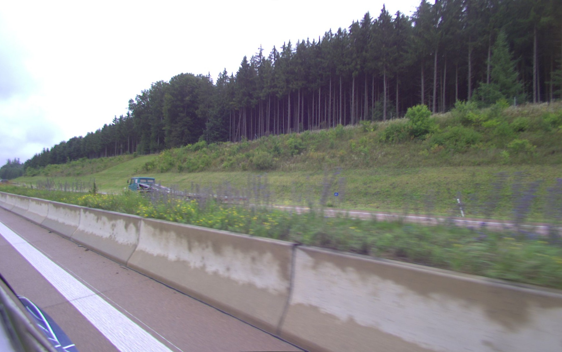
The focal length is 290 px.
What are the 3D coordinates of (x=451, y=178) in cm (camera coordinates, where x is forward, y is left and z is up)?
(2504, -1500, -31)

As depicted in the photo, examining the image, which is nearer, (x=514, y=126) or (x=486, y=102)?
(x=514, y=126)

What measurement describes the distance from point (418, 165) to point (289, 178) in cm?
1518

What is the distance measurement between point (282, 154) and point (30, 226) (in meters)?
39.4

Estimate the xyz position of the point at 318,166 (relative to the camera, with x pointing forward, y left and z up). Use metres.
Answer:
(37.79, -5.38, 1.05)

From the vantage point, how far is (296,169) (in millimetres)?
39859

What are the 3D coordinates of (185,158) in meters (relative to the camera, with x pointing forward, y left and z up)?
(67.87, 21.12, 3.77)

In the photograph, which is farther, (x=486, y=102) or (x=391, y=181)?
(x=486, y=102)

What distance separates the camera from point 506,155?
24717 mm

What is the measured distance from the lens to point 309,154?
38.6m

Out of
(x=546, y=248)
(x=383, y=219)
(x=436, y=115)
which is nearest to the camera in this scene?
(x=546, y=248)

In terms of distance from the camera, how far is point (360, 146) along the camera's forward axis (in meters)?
36.8

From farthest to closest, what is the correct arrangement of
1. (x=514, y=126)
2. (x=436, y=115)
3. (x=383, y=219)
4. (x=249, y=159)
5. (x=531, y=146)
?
1. (x=249, y=159)
2. (x=436, y=115)
3. (x=514, y=126)
4. (x=531, y=146)
5. (x=383, y=219)

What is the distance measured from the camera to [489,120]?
31146 millimetres

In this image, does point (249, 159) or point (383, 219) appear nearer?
point (383, 219)

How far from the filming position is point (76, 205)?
27.6 ft

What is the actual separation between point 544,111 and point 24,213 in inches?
1704

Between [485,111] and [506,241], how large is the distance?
37006mm

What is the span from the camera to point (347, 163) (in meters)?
35.2

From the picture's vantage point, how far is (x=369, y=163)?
3366 centimetres

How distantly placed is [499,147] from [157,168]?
2591 inches

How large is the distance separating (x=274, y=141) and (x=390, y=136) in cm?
1853

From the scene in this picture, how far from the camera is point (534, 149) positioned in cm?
2327
